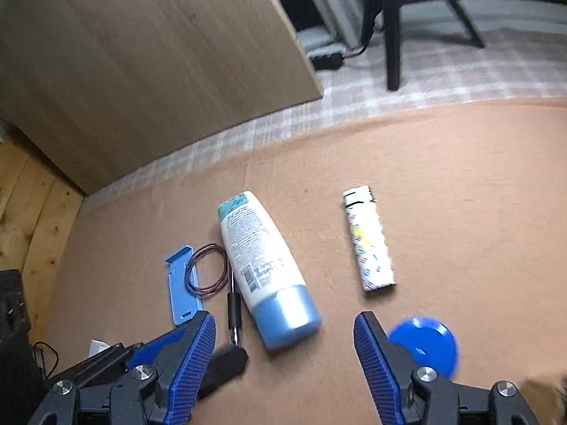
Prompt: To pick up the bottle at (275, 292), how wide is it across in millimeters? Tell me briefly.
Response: Best guess: 46 mm.

